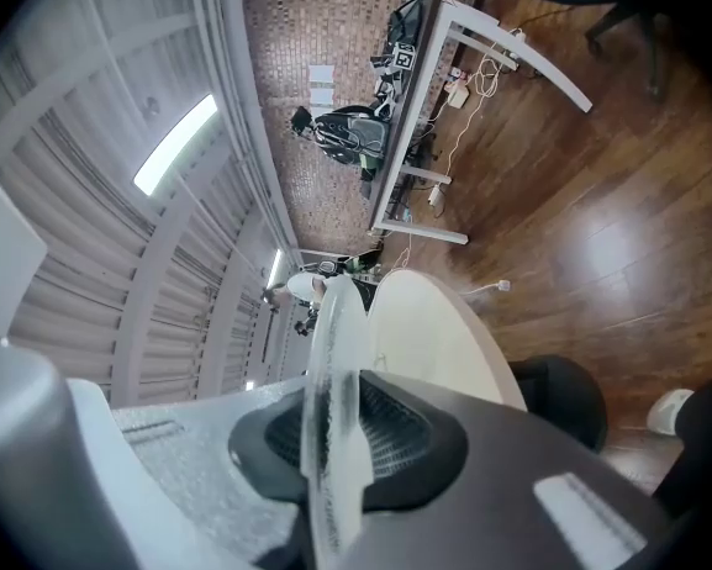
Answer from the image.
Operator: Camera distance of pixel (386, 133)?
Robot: 0.675 meters
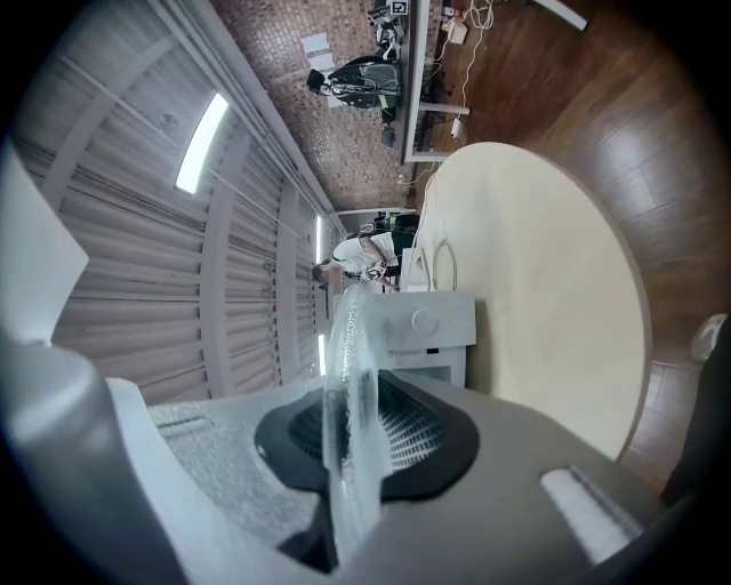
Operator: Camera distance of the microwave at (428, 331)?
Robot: 0.241 meters
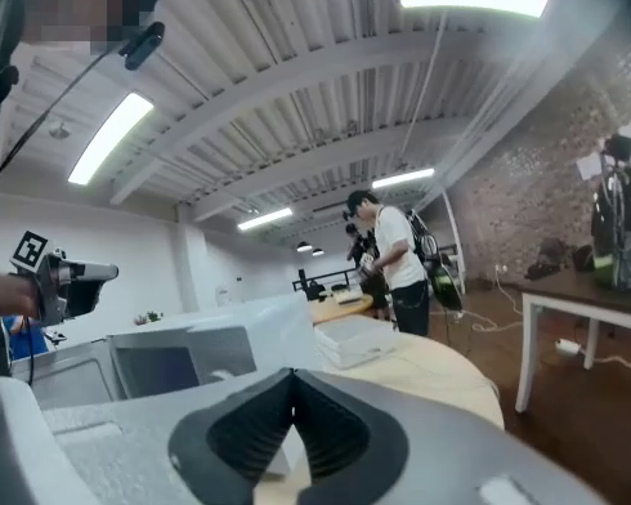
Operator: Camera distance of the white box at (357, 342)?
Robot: 0.487 meters
